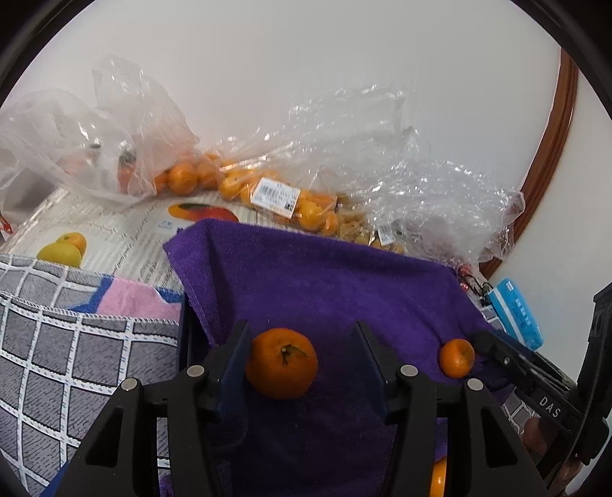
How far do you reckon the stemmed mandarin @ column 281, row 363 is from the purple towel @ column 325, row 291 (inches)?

4.5

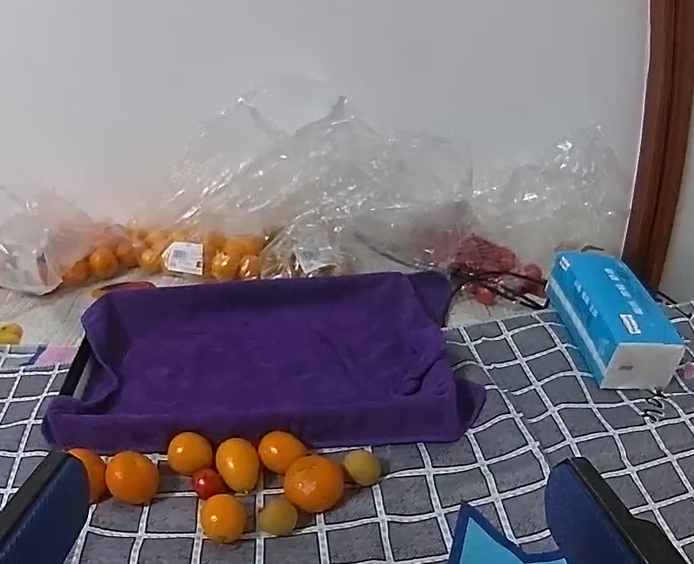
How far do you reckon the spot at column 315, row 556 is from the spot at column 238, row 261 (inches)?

15.4

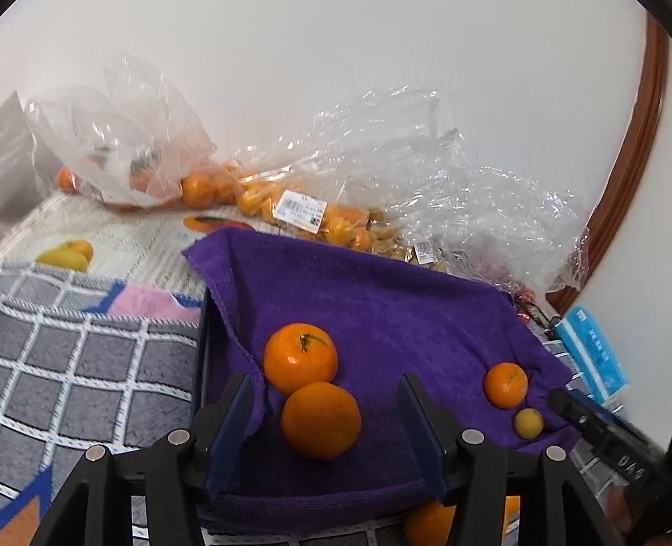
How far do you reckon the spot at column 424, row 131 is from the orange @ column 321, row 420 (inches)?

13.2

